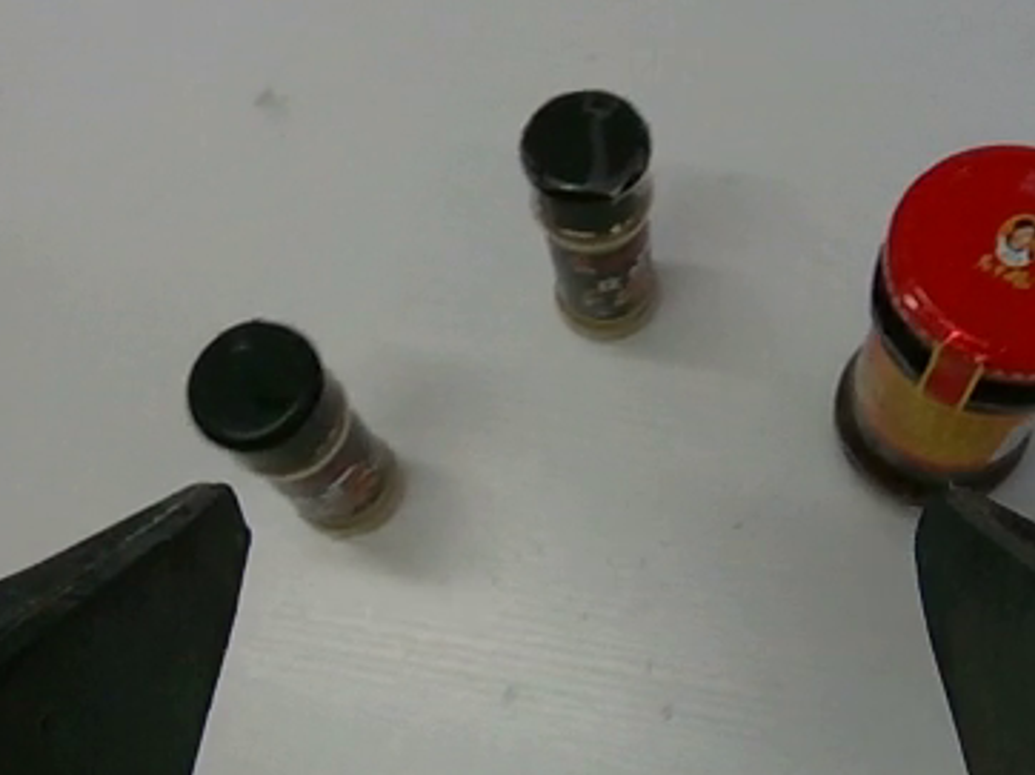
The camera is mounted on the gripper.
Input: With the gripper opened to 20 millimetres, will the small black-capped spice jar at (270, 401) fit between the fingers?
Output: no
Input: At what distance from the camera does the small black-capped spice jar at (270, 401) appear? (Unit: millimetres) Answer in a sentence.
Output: The depth is 318 millimetres.
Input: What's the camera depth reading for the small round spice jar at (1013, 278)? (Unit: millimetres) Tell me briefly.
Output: Close to 278 millimetres.
